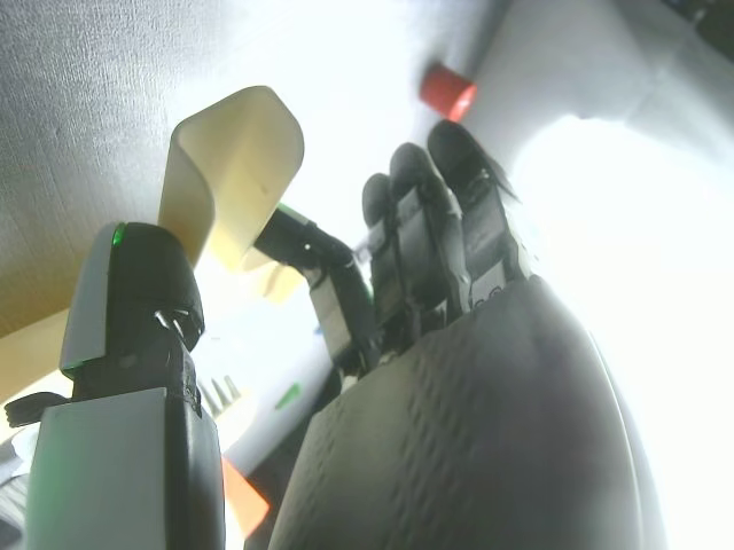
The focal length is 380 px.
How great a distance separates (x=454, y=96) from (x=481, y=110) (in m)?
0.08

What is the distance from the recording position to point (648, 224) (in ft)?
1.03

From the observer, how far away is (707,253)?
0.996 feet

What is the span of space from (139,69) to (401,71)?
167mm

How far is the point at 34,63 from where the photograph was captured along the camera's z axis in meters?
0.10

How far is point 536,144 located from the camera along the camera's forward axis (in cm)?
32.8

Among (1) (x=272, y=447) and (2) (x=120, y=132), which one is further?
(1) (x=272, y=447)

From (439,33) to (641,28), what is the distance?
0.485 ft

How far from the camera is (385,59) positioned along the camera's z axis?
221mm

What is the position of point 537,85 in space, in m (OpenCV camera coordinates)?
(0.117, -0.168, 0.304)

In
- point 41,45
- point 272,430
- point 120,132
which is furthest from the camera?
point 272,430

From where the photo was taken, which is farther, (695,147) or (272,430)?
(272,430)

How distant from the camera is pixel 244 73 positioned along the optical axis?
153 mm

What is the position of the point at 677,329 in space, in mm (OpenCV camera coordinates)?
(278, 36, 366)

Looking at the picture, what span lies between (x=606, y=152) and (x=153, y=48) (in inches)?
12.11

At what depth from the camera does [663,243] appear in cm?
31.9

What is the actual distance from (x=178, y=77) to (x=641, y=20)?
311 millimetres

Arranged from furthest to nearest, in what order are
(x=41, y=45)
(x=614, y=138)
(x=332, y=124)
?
(x=614, y=138), (x=332, y=124), (x=41, y=45)

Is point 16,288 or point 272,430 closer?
point 16,288

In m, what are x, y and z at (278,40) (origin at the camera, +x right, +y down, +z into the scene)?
(-0.047, -0.104, 0.155)

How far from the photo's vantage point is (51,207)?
0.408 feet

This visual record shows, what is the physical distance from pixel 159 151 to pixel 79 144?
0.03 metres

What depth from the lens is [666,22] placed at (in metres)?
0.27
